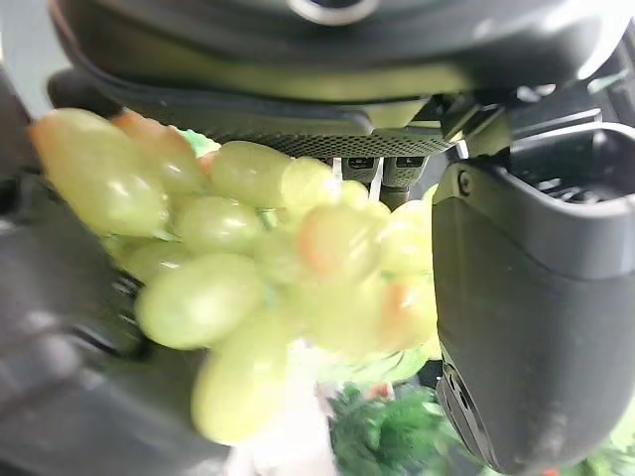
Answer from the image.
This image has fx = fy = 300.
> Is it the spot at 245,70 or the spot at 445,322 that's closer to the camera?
spot at 245,70
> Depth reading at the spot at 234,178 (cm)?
8.0
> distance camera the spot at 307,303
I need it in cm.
8.0
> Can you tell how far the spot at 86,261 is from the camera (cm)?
6.8
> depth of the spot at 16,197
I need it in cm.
6.1
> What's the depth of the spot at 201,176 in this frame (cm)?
7.8
